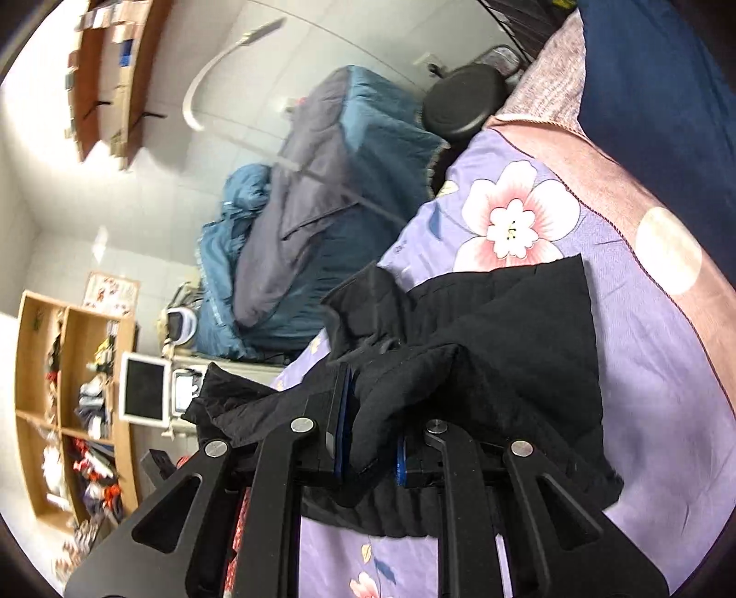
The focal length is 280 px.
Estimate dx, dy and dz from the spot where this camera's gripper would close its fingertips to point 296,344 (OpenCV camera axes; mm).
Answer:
(-365, 187, 1285)

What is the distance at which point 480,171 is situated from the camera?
327 mm

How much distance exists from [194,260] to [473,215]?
7.587 ft

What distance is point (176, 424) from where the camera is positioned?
1.007 m

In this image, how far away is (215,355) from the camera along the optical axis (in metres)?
1.459

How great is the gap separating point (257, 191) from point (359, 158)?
735mm

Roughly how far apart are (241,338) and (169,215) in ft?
3.287

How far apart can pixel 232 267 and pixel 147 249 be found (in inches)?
45.97

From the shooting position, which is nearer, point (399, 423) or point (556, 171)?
point (399, 423)

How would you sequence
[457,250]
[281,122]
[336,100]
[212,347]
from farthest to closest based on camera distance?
[212,347] > [281,122] > [336,100] > [457,250]

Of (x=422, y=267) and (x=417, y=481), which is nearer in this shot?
(x=417, y=481)

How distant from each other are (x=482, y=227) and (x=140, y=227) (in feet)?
7.177

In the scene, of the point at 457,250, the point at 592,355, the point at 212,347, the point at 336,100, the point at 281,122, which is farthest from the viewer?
the point at 212,347

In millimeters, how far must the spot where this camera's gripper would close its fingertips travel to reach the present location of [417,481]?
67

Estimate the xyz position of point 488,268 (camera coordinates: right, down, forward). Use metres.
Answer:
(0.138, -0.037, 0.301)

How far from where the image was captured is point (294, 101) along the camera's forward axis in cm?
92.4

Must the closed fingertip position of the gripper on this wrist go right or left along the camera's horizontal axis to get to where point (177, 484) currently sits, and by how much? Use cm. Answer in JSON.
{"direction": "left", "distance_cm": 4.9}

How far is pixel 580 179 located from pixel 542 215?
0.194 ft

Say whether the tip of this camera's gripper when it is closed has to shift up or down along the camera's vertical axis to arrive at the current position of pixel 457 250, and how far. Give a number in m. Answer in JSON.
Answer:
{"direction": "up", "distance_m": 0.102}

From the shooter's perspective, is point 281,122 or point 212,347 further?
point 212,347

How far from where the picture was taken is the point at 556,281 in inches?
7.83

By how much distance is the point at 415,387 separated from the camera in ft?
0.281

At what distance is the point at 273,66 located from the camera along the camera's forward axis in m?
0.745

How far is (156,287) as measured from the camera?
201.2 cm

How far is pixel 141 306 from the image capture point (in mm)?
1879

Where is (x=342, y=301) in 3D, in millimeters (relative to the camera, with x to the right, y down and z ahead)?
(-37, 0, 423)

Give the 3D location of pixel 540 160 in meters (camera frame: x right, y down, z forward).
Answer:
(0.189, -0.155, 0.240)
